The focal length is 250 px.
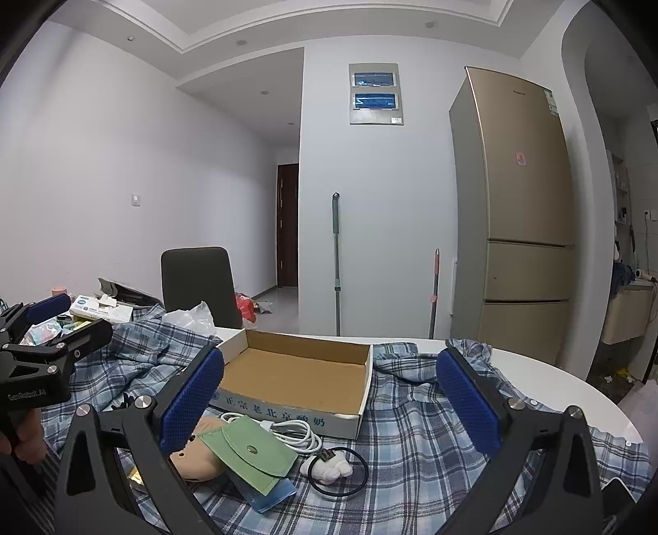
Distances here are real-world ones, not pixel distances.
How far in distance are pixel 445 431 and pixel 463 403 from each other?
226 millimetres

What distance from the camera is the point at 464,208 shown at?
1.163 m

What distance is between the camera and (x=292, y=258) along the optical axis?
428.5 centimetres

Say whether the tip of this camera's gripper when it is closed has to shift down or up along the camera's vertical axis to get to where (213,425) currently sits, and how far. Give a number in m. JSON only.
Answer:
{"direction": "down", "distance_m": 0.110}

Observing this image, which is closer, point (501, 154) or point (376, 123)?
point (501, 154)

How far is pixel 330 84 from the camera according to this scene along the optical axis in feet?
4.332

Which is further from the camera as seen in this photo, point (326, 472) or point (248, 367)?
point (248, 367)

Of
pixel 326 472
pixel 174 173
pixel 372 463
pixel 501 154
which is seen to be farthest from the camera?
pixel 174 173

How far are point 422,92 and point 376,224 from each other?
3.107 feet

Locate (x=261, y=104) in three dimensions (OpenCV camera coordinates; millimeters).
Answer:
(-746, -1928, 2317)

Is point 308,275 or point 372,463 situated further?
point 308,275

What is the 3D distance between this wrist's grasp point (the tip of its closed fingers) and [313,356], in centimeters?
32.0

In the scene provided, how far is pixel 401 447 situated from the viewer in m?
0.220

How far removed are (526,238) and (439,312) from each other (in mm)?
727

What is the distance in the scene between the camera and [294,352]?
0.437 metres

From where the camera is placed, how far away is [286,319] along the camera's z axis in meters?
2.857

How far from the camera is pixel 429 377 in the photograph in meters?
0.324

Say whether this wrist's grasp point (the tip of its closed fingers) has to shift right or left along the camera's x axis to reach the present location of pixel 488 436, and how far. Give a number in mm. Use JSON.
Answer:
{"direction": "right", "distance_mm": 49}

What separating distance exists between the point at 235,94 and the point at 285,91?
0.534 metres

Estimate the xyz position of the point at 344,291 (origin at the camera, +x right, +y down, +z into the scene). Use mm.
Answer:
(97, 101, 1499)

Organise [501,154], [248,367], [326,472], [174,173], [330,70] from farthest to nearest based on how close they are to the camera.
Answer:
[174,173] > [330,70] > [501,154] > [248,367] > [326,472]

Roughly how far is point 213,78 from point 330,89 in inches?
48.44

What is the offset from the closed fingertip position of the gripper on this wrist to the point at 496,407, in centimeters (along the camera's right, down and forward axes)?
(5.2, 0.5, -7.1)

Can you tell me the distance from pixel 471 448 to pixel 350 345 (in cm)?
26.0

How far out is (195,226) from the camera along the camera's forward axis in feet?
7.367

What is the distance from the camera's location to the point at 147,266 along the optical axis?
65.15 inches

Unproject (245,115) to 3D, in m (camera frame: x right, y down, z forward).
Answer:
(-1.012, -1.958, 2.540)
